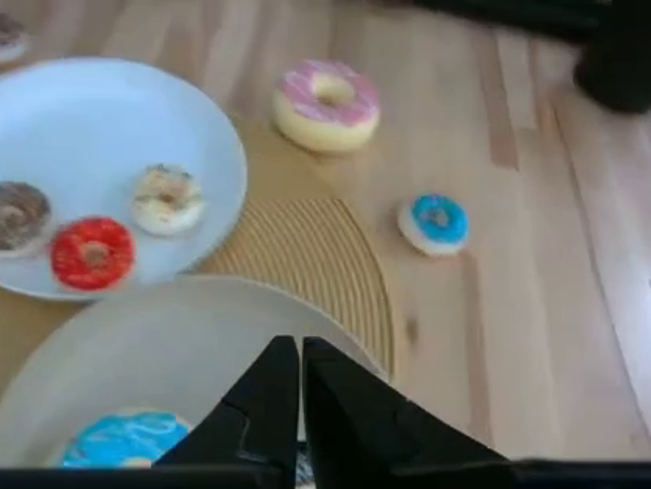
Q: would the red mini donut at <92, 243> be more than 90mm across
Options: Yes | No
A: No
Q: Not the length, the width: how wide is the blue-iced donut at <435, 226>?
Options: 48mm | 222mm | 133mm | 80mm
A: 48mm
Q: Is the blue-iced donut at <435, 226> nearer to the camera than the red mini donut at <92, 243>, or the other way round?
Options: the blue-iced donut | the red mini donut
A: the red mini donut
